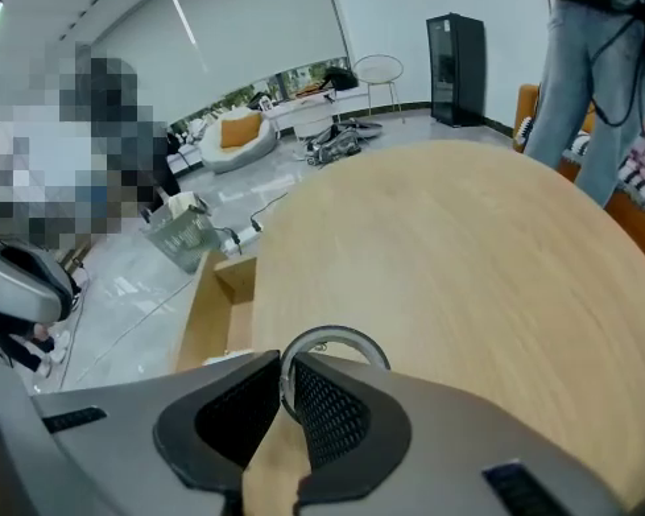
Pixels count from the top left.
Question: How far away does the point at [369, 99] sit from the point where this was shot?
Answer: Estimated at 204.3 cm.

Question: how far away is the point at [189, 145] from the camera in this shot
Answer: 207.4 cm from the camera.

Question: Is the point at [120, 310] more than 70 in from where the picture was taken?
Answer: nope

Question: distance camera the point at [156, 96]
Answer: 161.5 cm.

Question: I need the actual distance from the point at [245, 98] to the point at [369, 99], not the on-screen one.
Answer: I get 154.1 cm.

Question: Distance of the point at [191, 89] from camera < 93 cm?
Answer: nope

